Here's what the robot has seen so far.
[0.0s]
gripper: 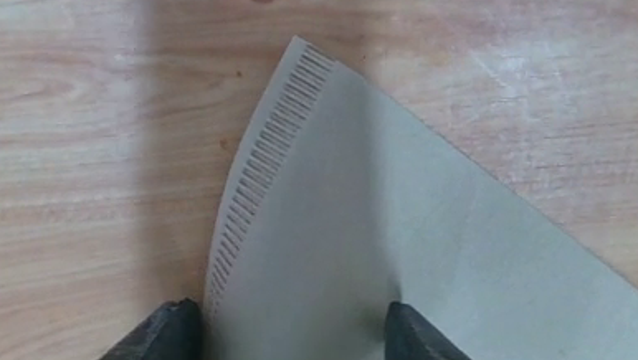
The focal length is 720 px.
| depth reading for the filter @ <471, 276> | 15 centimeters |
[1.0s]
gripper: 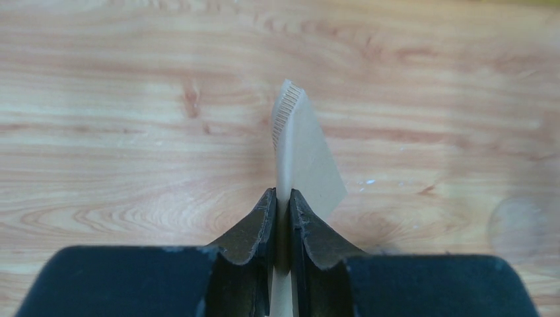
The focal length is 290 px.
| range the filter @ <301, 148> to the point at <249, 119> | 16 centimeters |
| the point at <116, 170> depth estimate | 27 centimeters |
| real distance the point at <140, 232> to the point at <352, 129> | 24 centimeters |
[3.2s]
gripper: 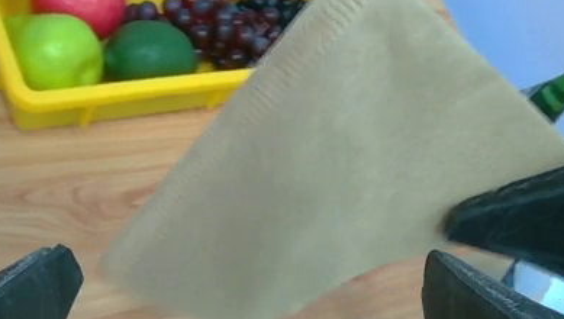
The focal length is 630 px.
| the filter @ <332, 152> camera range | 17 centimeters |
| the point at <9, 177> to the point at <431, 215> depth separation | 27 centimeters |
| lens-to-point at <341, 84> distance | 15 centimeters |
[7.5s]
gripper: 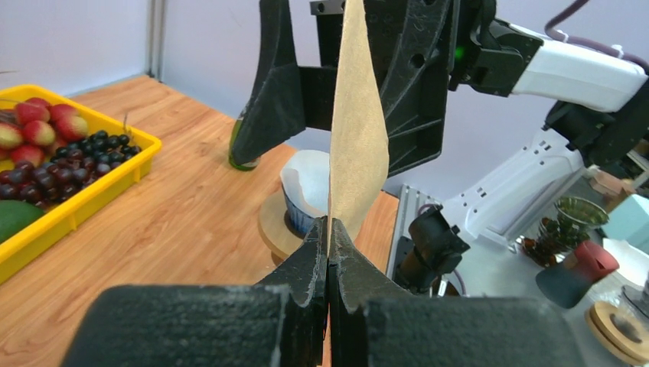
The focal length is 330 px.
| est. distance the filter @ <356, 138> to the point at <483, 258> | 70 centimeters |
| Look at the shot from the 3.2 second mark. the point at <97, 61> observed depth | 49 centimeters |
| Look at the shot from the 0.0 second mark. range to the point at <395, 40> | 13 centimeters |
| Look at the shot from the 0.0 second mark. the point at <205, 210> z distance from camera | 14 centimeters |
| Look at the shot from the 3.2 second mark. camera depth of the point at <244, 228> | 18 centimeters |
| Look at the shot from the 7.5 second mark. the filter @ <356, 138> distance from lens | 13 centimeters |
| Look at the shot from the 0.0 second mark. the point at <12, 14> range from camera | 13 centimeters |
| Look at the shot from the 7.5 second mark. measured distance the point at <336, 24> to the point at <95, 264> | 42 centimeters |
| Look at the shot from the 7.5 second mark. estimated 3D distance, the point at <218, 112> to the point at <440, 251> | 61 centimeters |
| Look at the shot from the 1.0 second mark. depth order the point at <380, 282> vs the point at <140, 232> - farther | The point at <140, 232> |
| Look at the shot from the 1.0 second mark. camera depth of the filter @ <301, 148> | 14 centimeters |
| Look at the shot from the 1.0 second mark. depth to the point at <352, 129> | 32 centimeters |
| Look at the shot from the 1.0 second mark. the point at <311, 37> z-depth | 31 centimeters |
